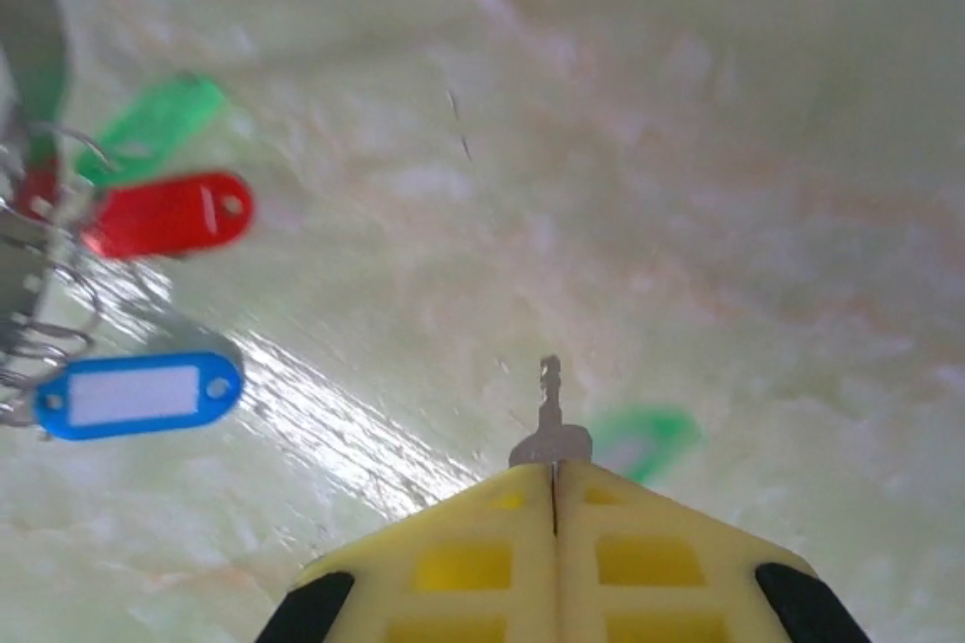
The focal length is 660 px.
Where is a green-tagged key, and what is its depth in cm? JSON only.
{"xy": [173, 109], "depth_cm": 19.1}
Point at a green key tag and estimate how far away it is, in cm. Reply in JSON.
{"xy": [640, 442], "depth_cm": 19.7}
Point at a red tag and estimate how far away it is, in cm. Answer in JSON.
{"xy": [192, 214], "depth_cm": 19.1}
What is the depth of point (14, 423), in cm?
19.4
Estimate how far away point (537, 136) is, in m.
0.192
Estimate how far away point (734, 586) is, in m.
0.060
